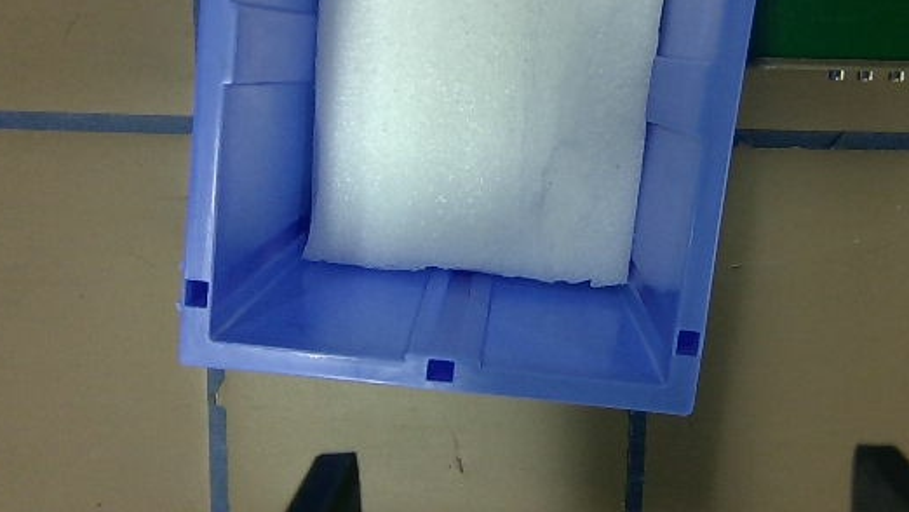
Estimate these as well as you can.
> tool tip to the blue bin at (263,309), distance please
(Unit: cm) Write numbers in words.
Twenty-three centimetres
